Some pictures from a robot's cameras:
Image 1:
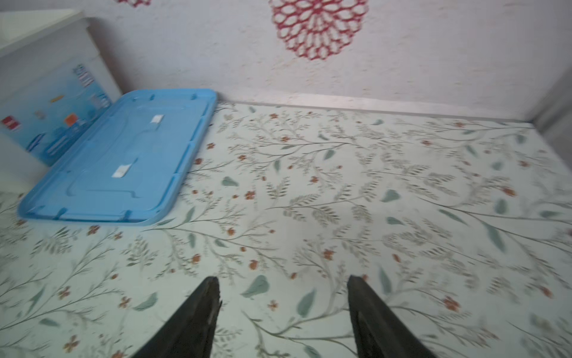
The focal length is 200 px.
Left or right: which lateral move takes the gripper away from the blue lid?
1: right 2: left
1

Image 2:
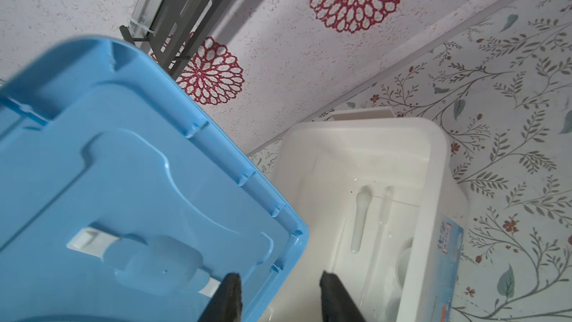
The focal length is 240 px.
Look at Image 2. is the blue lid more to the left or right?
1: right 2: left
2

